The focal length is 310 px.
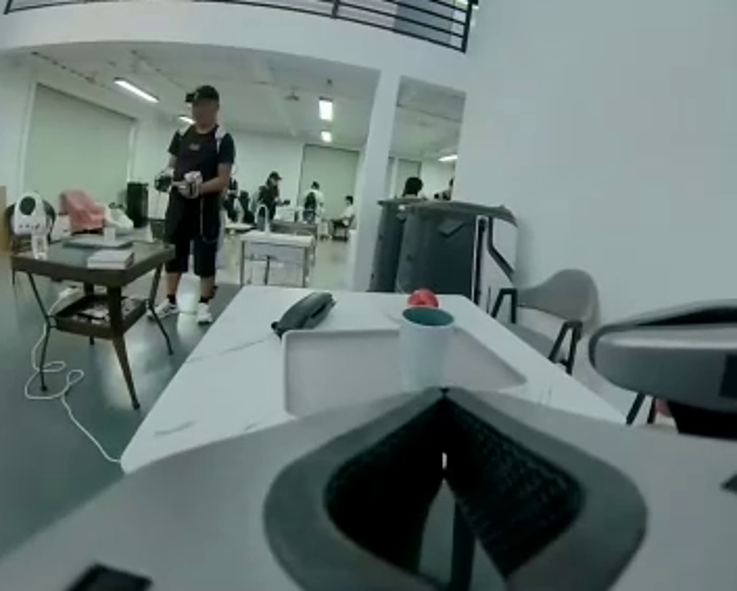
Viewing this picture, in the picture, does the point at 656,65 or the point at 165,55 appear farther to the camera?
the point at 165,55

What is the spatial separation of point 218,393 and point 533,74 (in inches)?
99.78

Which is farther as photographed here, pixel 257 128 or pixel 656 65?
pixel 257 128

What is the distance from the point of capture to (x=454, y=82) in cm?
271.8

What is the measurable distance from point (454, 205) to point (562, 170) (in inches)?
28.14

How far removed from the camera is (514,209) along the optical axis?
2.02 meters

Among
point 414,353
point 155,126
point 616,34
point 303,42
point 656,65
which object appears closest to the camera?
point 414,353

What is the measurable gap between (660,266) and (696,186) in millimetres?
374

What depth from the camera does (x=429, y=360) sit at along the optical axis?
0.45 m

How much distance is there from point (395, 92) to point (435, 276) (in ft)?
7.14

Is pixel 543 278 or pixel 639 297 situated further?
pixel 543 278

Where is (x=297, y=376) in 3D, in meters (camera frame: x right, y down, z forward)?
(-0.114, 0.130, 0.516)

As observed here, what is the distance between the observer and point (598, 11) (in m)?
1.04

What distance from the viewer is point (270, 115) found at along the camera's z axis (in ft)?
17.73

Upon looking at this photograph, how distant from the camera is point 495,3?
81.43 inches

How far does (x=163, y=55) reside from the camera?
2.84 m

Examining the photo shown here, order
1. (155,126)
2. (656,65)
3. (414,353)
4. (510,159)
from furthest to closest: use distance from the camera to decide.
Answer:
(155,126), (510,159), (656,65), (414,353)

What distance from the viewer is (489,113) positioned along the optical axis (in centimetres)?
230.3

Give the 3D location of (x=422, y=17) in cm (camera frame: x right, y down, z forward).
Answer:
(47.1, -307.4, 263.5)

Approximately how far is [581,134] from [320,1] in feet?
9.88

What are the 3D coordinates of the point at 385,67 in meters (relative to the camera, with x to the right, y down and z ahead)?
(0.081, -2.266, 2.657)

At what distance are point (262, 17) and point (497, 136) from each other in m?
2.66

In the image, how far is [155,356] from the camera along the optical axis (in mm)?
1867
